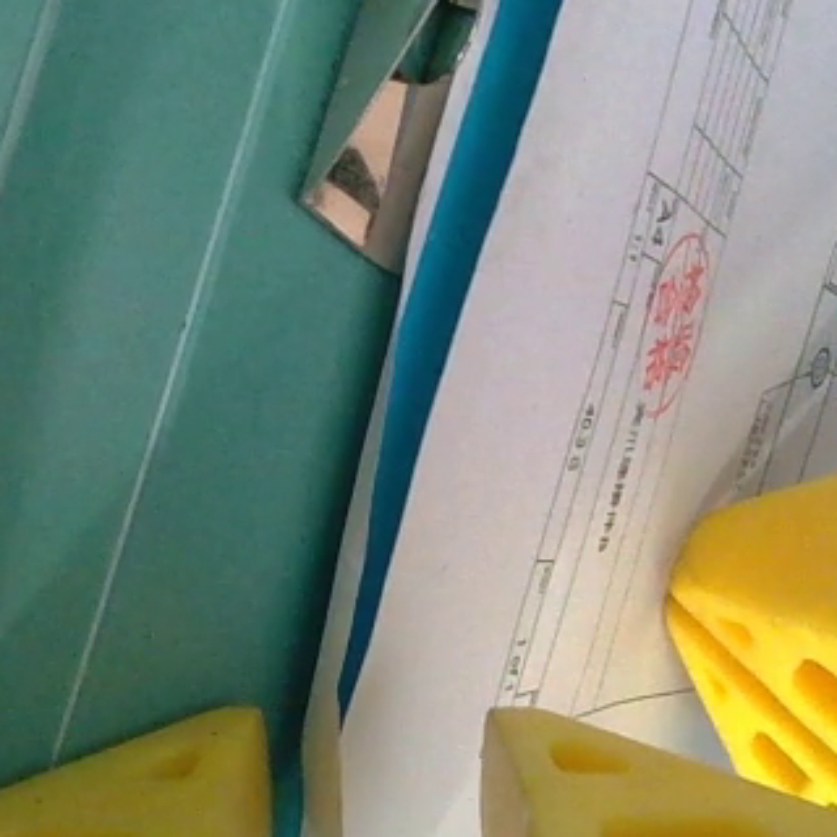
Should the gripper be moved down or up in the picture so that it moves toward the files seen at (746, 273)? Return JSON.
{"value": "up"}

Would the gripper's fingertips be past the files seen at (746, 273) after a 8.5 cm push forward? Return JSON.
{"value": true}

Should the gripper translate right or left in the image frame to increase separation from the files seen at (746, 273)? Return JSON.
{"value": "left"}

